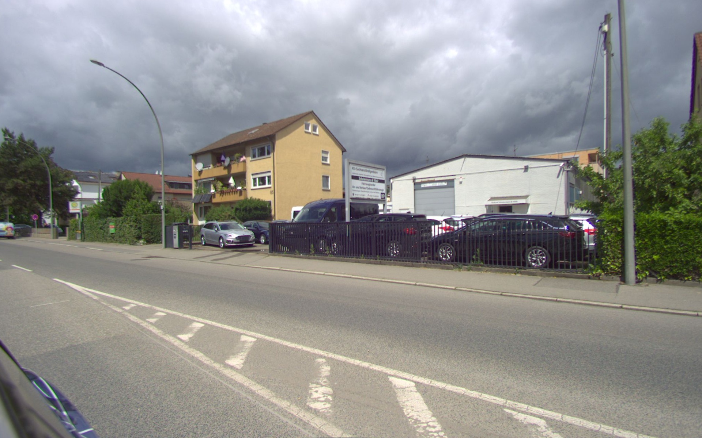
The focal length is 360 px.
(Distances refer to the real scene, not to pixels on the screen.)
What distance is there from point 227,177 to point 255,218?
32.6ft

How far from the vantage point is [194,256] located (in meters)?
17.5

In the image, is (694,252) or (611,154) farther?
(611,154)

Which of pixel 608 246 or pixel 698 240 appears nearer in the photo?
pixel 698 240

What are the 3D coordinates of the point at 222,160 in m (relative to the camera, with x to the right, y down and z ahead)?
(-12.98, -5.89, 38.38)

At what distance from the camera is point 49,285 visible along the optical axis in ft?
29.4

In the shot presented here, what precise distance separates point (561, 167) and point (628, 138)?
21.5 meters

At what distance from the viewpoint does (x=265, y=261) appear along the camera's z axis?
1420 cm

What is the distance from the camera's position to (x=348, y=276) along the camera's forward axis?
33.4 feet

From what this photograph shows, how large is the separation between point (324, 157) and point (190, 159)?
51.9 ft

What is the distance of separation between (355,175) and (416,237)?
3.77 meters

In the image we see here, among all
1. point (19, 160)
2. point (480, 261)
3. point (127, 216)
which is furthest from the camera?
point (19, 160)

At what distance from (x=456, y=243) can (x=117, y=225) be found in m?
25.0

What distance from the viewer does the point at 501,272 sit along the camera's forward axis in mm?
9649

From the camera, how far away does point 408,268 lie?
36.6 ft

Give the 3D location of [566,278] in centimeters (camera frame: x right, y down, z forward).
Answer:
(528, 141, 871)

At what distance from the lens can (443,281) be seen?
29.6 ft

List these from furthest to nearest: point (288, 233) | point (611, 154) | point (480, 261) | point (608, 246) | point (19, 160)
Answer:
point (19, 160)
point (288, 233)
point (480, 261)
point (611, 154)
point (608, 246)

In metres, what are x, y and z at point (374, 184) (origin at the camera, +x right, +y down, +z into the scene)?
(1.18, -1.34, 15.09)

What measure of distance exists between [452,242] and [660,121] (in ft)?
18.5

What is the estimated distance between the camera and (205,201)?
3917cm

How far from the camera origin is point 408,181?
34.8 meters

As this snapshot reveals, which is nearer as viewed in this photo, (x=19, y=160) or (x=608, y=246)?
(x=608, y=246)
